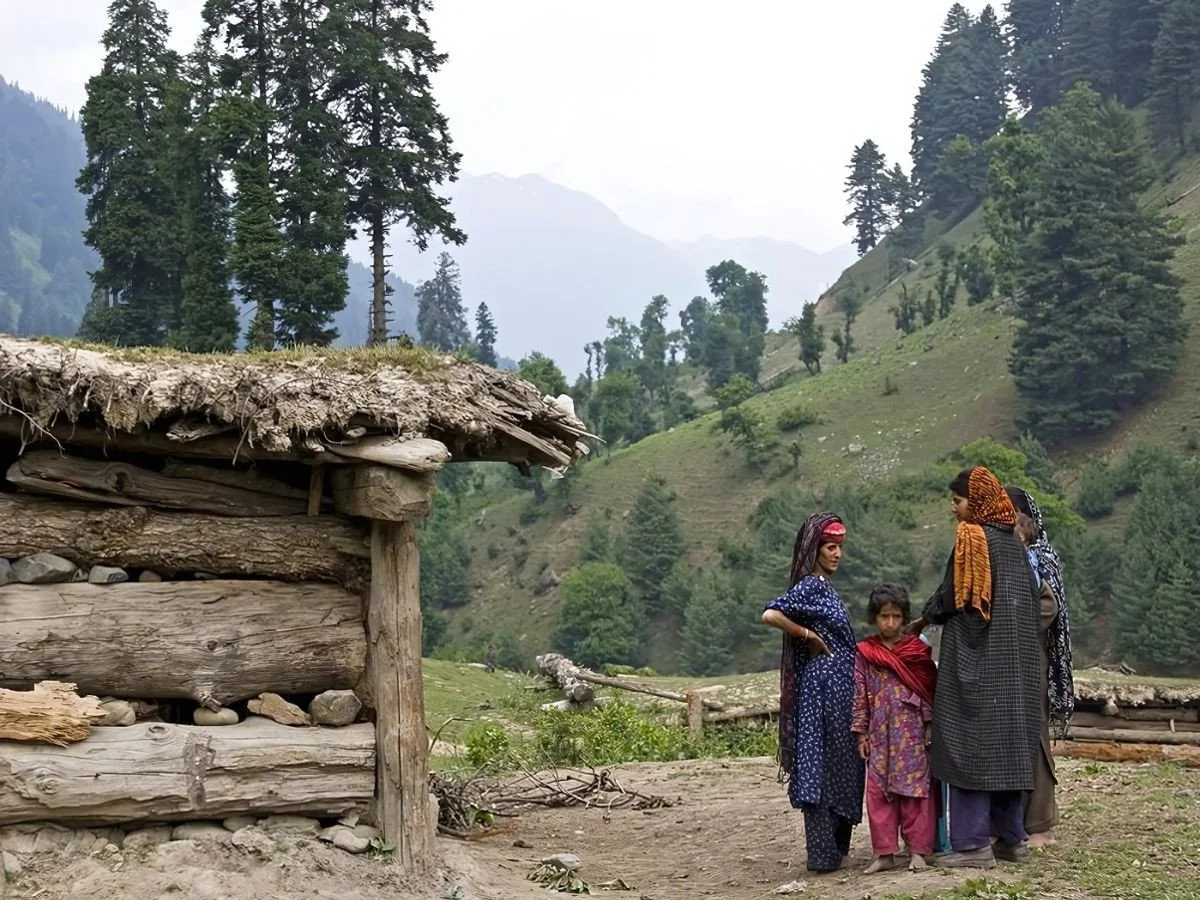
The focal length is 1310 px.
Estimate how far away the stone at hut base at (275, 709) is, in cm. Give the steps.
Edge pixels: (248, 700), (311, 723)
Physical span ~ 35.4 cm
Apparent span = sqrt((311 - 248)**2 + (723 - 700)**2) = 67 px
Distance from the camera = focal length * physical span / apparent span = 1310 * 35.4 / 67 = 692.1 cm
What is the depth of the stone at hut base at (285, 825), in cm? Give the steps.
Edge pixels: (258, 824), (320, 827)
Physical span ~ 32.1 cm
Apparent span = sqrt((320 - 258)**2 + (827 - 824)**2) = 62 px
Distance from the camera = focal length * physical span / apparent span = 1310 * 32.1 / 62 = 678.2 cm
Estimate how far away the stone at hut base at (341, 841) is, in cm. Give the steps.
Edge pixels: (324, 828), (368, 849)
Physical span ~ 25.7 cm
Apparent span = sqrt((368 - 324)**2 + (849 - 828)**2) = 49 px
Distance from the camera = focal length * physical span / apparent span = 1310 * 25.7 / 49 = 687.1 cm
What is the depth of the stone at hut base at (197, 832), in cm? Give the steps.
Edge pixels: (171, 832), (231, 834)
Physical span ~ 29.9 cm
Apparent span = sqrt((231 - 171)**2 + (834 - 832)**2) = 60 px
Distance from the camera = focal length * physical span / apparent span = 1310 * 29.9 / 60 = 652.8 cm
